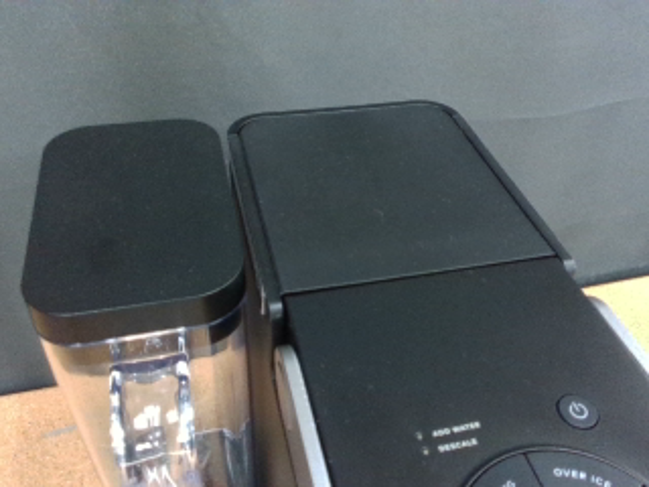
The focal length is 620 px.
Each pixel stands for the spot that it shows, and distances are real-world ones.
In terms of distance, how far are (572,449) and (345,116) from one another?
189mm

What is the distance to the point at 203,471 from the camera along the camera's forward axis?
0.232 metres

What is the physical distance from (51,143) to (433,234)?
17.1 cm

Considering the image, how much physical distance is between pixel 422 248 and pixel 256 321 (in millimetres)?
72

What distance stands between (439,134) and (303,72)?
0.602 ft

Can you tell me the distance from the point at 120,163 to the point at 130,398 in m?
0.103

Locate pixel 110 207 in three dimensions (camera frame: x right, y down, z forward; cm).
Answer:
(-8.8, -1.4, 24.6)

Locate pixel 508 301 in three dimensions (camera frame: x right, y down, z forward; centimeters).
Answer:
(6.2, 2.1, 22.2)

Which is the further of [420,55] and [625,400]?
[420,55]

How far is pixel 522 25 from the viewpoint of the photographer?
494 mm

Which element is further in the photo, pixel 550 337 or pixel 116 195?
pixel 116 195

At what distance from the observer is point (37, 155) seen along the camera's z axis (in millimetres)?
432

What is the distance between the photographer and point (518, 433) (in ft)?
0.600

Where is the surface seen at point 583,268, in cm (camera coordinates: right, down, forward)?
(27.4, 2.9, 69.0)

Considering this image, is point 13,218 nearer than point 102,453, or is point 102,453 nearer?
point 102,453

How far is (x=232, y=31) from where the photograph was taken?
41.7 centimetres

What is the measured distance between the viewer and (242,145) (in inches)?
11.28

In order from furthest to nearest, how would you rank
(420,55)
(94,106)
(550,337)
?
(420,55)
(94,106)
(550,337)

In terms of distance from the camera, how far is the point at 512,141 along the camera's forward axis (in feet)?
1.824

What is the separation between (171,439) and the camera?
8.67 inches

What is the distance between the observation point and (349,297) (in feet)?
0.720

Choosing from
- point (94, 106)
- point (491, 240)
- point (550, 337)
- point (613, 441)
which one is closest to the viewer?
point (613, 441)

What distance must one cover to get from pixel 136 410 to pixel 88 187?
9.3 cm
